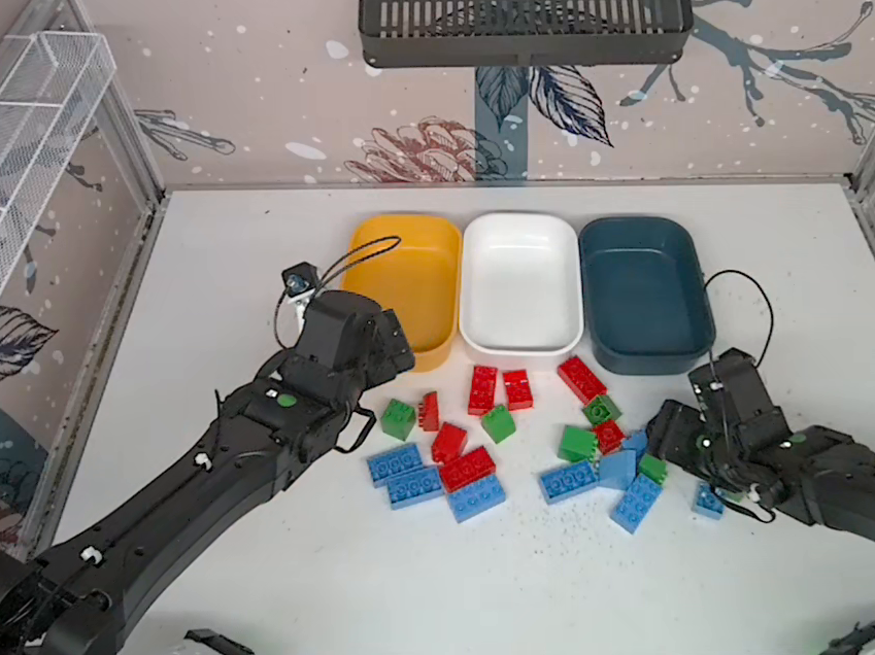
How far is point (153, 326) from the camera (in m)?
1.068
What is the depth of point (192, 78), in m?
1.123
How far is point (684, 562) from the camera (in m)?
0.875
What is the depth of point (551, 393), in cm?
98.7
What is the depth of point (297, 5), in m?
1.025
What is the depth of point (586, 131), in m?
1.213
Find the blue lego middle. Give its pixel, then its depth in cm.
(561, 483), 89.2 cm
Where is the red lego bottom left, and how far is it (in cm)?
(474, 466), 90.8 cm
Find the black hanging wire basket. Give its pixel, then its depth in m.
(438, 10), 1.082 m
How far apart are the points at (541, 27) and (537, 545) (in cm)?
69.4
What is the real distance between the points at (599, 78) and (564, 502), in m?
0.617
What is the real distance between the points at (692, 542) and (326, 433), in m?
0.492
